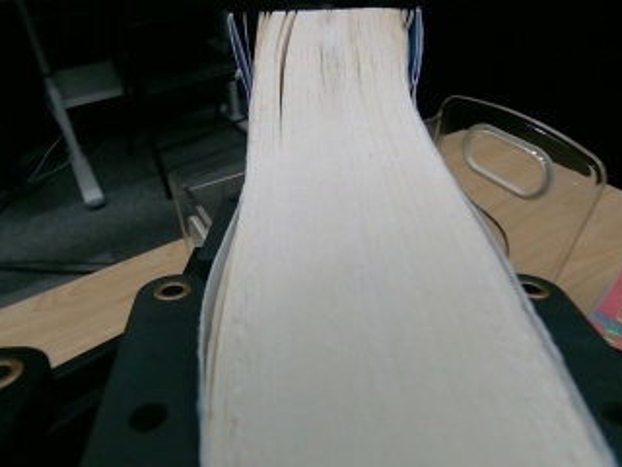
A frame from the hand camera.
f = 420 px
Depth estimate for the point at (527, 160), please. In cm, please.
30.3 centimeters

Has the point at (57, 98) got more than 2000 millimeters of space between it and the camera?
no

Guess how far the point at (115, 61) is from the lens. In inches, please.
63.0 inches

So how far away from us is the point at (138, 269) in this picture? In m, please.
0.393 meters

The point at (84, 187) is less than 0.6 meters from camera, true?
no

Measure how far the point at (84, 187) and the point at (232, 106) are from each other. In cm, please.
79.7 centimeters

